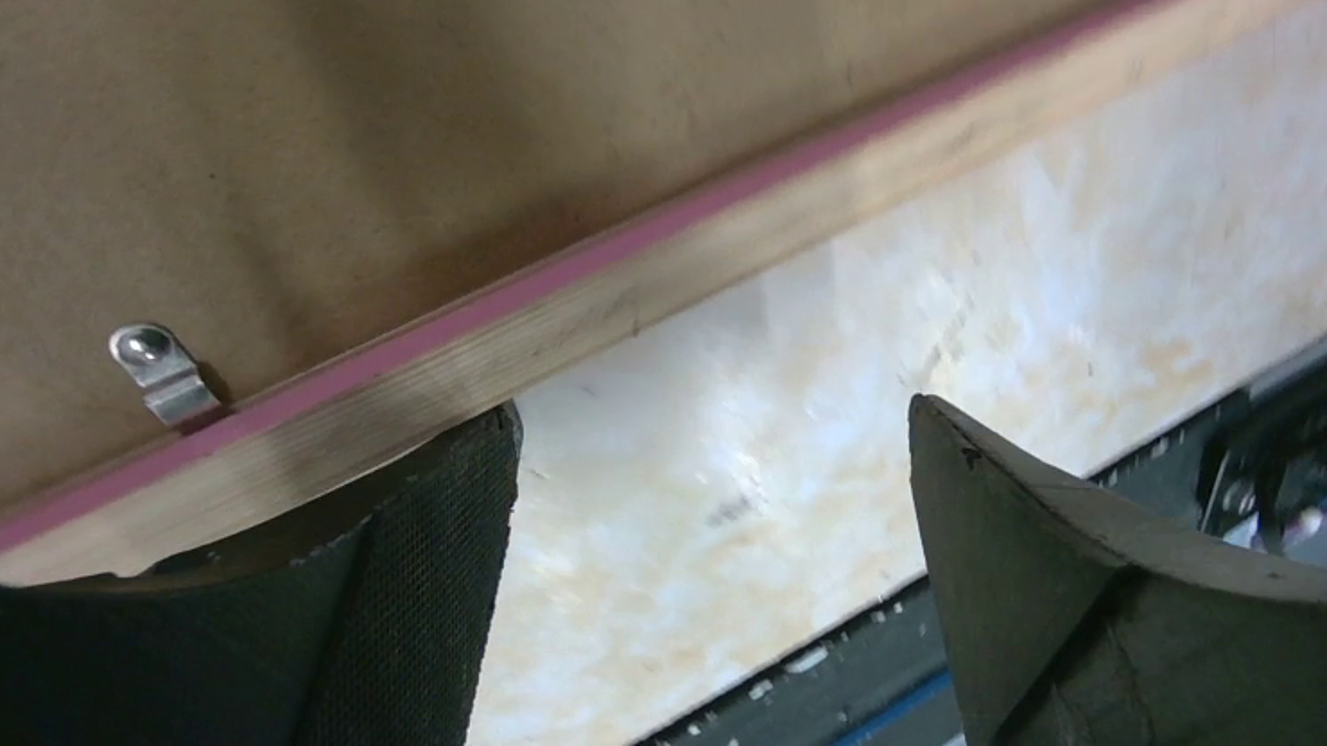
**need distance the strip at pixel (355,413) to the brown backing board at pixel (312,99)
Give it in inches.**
2.0

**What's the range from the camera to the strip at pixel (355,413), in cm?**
12.6

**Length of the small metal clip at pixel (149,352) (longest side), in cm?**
1.9

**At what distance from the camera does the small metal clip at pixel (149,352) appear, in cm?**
11.5

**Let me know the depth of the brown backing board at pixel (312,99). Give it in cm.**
10.9

